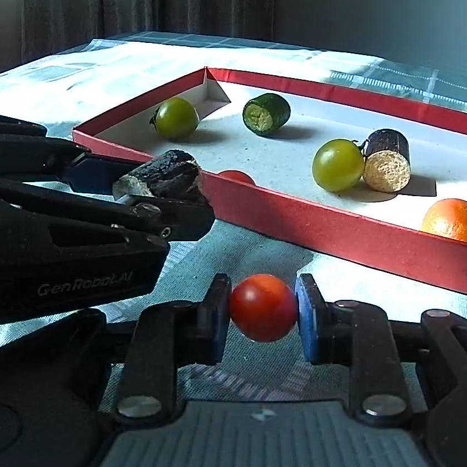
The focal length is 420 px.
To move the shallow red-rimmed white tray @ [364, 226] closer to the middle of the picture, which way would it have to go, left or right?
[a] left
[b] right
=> a
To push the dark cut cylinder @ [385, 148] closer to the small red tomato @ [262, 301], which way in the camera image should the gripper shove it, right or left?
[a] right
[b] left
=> b
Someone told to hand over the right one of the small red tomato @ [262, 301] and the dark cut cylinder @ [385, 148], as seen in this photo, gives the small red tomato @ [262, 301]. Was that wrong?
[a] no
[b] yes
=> b
